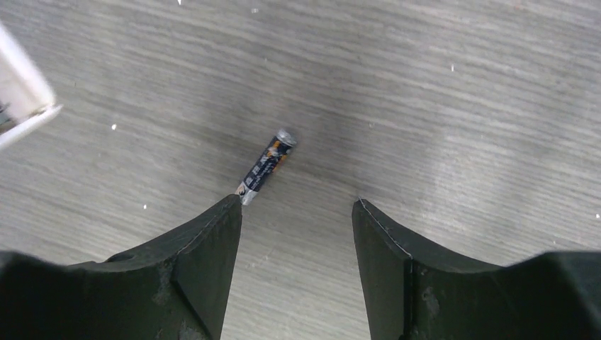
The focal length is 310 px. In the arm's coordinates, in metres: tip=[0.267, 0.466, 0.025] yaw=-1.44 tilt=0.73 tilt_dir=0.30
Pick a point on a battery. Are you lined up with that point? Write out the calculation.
Battery: at (278, 149)
Spot straight below the gripper: (298, 201)
Error right in the image ≈ -0.009 m
Error up in the image ≈ 0.027 m
Image right, in the arm's axes = (cos(yaw), sin(yaw)) = (cos(-1.44), sin(-1.44)) = (0.130, -0.991)
Image up, in the arm's axes = (-sin(yaw), cos(yaw)) = (0.991, 0.130)
Move = error right × image right + error up × image up = -0.009 × (0.130, -0.991) + 0.027 × (0.991, 0.130) = (0.026, 0.012) m
Goal = tip + move = (0.267, 0.466) + (0.026, 0.012) = (0.293, 0.478) m
Distance to move = √(0.026² + 0.012²) = 0.029 m
Lined up (within 0.02 m)? 0.029 ≥ 0.02, so no
